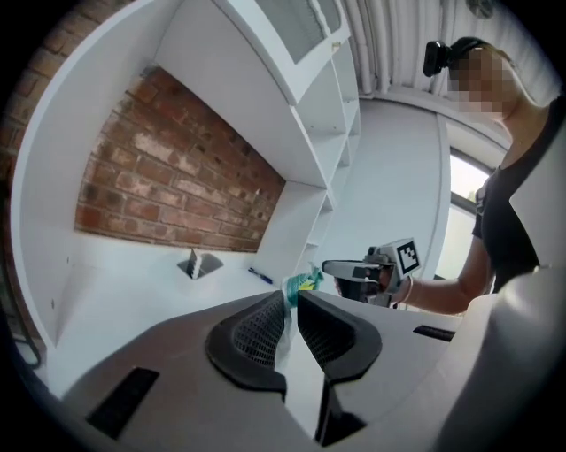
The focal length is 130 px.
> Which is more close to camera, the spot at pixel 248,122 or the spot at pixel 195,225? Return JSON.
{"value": "spot at pixel 248,122"}
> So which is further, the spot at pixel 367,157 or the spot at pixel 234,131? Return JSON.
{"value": "spot at pixel 367,157"}
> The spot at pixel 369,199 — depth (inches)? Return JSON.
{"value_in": 34.4}
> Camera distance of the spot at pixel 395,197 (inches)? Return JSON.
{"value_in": 31.2}
